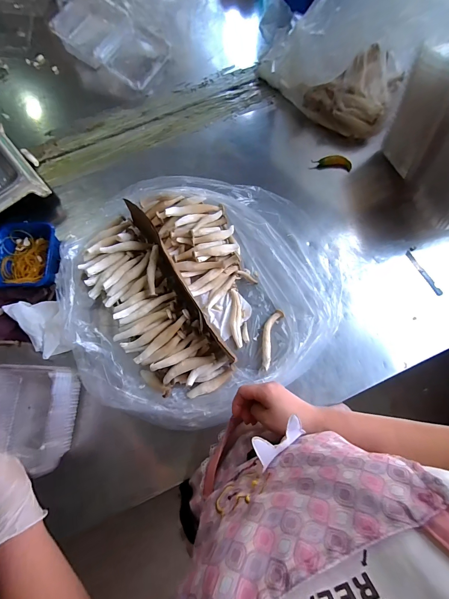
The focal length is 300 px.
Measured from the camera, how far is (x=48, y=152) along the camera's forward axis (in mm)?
715

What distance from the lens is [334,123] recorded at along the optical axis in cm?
70.4

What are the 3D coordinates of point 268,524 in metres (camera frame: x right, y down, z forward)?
(0.035, 0.176, 0.231)

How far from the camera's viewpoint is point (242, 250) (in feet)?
2.117

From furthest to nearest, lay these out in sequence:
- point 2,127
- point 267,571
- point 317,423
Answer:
point 2,127
point 317,423
point 267,571

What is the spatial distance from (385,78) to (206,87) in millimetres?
418

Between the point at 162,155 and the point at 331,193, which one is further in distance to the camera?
the point at 331,193

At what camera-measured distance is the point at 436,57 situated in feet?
1.692

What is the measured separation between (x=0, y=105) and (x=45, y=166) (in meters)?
0.221

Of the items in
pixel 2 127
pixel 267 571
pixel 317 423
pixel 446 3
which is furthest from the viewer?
pixel 2 127

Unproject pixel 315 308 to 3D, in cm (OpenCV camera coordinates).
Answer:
(18.6, 1.8, 60.6)

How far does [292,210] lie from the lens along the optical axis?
668 millimetres

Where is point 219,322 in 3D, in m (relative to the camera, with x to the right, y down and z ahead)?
(-0.011, 0.049, 0.620)

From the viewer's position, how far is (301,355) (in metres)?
0.557

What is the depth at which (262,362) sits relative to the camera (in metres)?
0.586

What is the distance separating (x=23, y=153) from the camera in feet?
2.268

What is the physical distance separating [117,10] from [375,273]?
93.1 cm

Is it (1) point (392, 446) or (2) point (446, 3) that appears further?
(2) point (446, 3)

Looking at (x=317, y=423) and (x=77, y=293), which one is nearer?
(x=317, y=423)

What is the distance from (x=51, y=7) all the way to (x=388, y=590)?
1.269m

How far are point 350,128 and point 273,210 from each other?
0.913ft

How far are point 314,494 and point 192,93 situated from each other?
87.3 centimetres

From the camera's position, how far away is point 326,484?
242 millimetres
